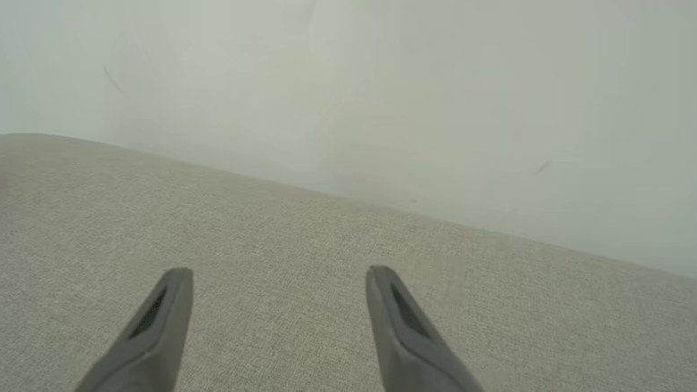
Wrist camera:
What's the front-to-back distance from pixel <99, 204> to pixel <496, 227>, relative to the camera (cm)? Roughly 18.6 cm
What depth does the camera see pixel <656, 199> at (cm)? Roughly 44.3 cm
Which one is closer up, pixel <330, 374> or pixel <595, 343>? Pixel <330, 374>
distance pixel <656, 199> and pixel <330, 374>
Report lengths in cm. Roughly 38.7 cm
